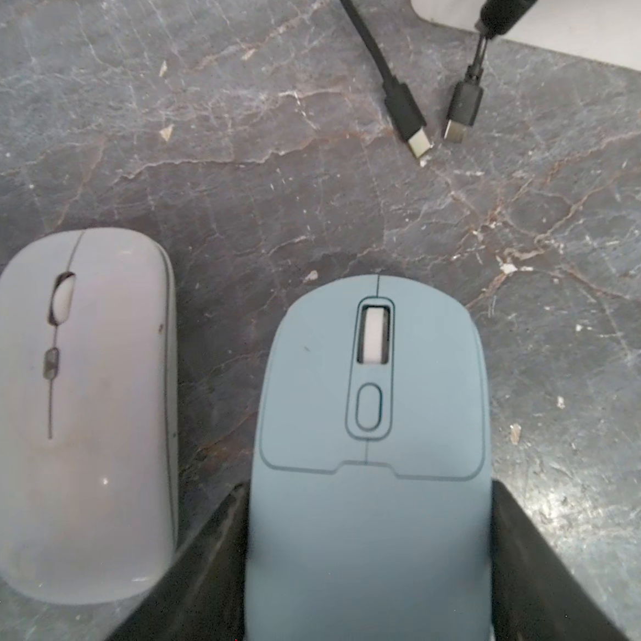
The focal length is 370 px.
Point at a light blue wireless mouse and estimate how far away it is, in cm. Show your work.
Pixel: (410, 376)
Edges: (254, 457), (490, 458)
Size in the image = √((490 - 254)² + (458 - 457)²) = 236 px
Actual size ≈ 5.5 cm
Distance from the camera = focal length · actual size / size in the image = 370 · 5.5 / 236 = 8.6 cm
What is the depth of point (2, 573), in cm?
10.4
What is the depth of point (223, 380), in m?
0.128
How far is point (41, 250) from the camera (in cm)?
11.6
